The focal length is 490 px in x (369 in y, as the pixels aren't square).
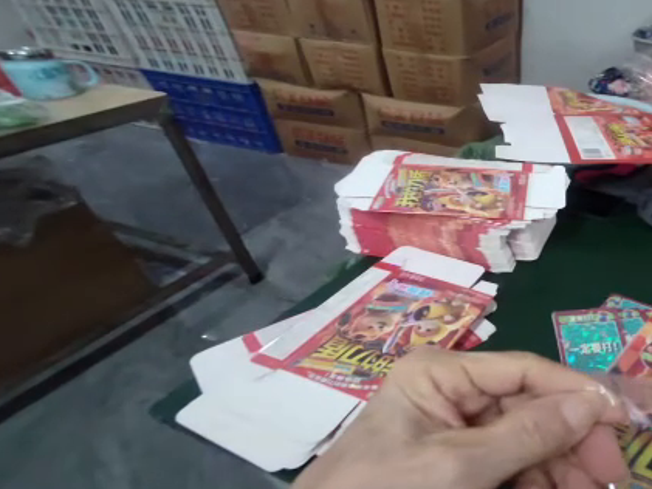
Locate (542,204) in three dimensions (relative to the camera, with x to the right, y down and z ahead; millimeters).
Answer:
(205, -49, 457)

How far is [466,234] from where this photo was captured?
0.484 meters

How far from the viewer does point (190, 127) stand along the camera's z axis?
10.381ft

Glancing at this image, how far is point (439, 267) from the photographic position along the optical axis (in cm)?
49.5

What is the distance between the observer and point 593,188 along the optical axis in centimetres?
59.1

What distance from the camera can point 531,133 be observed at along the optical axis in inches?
23.46

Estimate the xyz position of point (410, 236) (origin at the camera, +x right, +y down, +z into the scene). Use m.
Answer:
(0.085, -0.009, 0.532)

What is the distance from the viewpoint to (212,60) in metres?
2.443

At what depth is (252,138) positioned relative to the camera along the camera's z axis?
2754 mm

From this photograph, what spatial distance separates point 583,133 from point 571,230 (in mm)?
183

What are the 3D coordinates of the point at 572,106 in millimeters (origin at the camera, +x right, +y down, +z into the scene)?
(363, -285, 678)

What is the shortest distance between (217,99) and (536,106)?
2.250 metres

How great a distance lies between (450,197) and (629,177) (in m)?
0.289

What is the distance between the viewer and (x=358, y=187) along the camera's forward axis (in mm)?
548

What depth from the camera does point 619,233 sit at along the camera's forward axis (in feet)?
1.734
